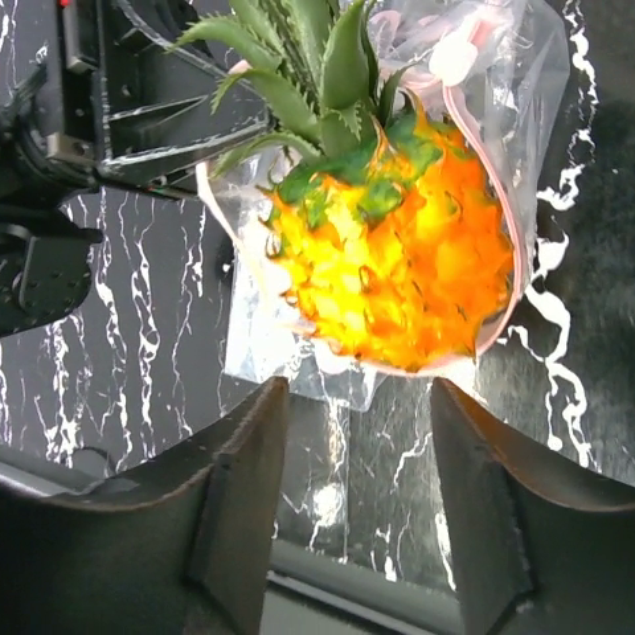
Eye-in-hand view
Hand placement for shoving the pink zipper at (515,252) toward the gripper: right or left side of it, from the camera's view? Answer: right
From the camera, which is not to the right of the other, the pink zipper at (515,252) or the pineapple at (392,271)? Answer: the pineapple
